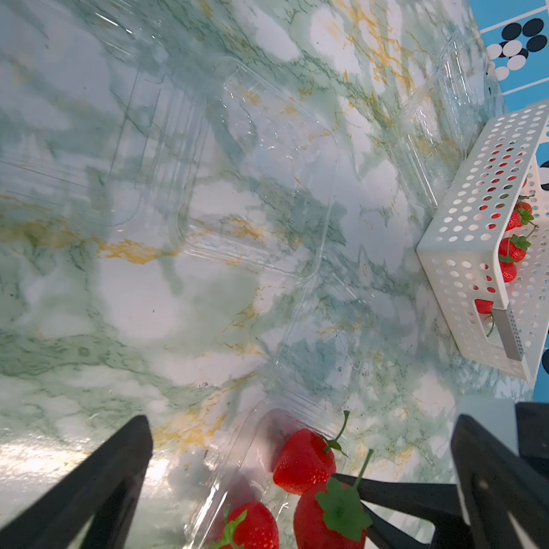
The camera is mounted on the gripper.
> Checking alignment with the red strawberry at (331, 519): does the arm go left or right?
Right for the red strawberry at (331, 519).
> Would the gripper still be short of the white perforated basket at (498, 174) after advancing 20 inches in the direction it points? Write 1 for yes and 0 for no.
0
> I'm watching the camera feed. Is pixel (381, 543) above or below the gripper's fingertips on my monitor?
Pixel (381, 543) appears below the gripper's fingertips in the photo.
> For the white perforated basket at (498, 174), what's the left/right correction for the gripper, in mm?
Roughly 230 millimeters to the right.
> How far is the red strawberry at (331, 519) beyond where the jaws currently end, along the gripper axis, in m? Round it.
About 0.02 meters along the axis.
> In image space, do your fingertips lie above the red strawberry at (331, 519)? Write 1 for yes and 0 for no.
1.
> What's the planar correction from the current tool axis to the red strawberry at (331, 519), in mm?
You'd move 18 millimeters to the right and 97 millimeters down.
